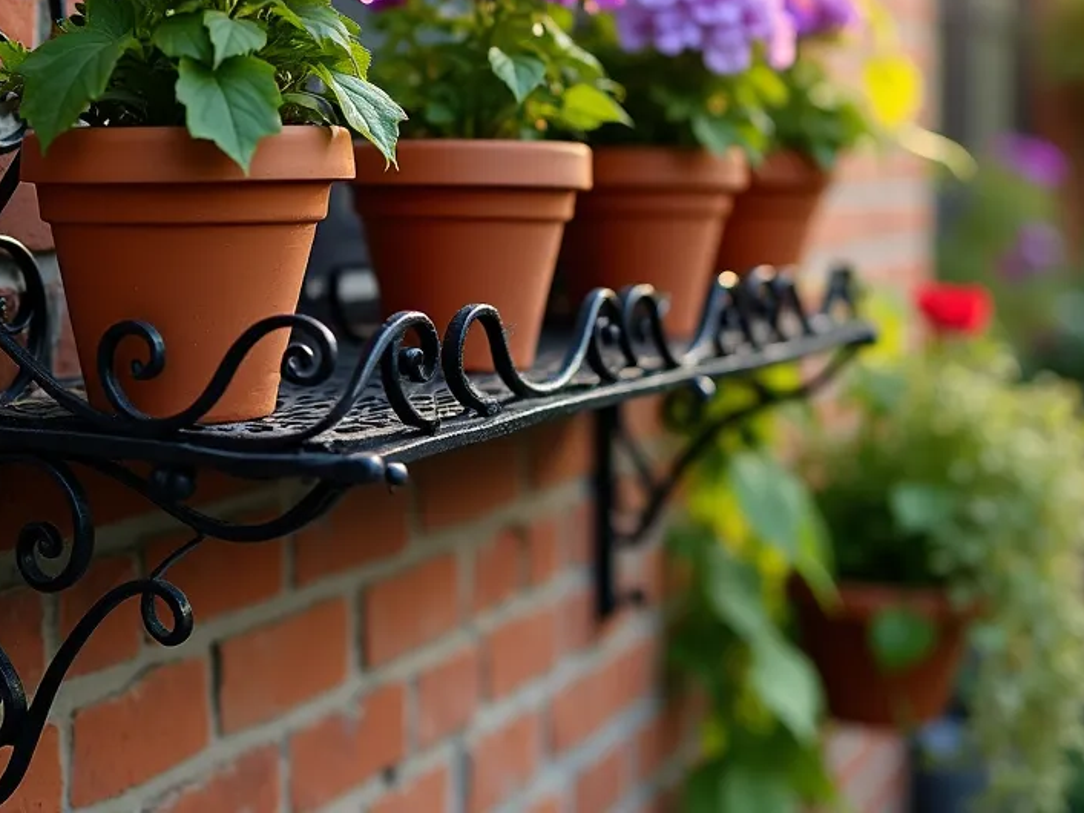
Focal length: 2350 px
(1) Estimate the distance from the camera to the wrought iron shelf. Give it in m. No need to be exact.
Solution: 1.3 metres.
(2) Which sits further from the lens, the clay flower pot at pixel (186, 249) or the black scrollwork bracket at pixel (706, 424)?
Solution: It's the black scrollwork bracket.
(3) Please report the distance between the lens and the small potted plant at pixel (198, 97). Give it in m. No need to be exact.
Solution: 1.1 metres from the camera.
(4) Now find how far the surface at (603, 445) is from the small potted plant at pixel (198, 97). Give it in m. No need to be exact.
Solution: About 0.9 metres, straight-line.
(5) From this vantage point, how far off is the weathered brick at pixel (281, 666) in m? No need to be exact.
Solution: Roughly 1.5 metres.
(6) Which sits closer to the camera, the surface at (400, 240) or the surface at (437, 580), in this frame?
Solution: Pretty sure it's the surface at (400, 240).
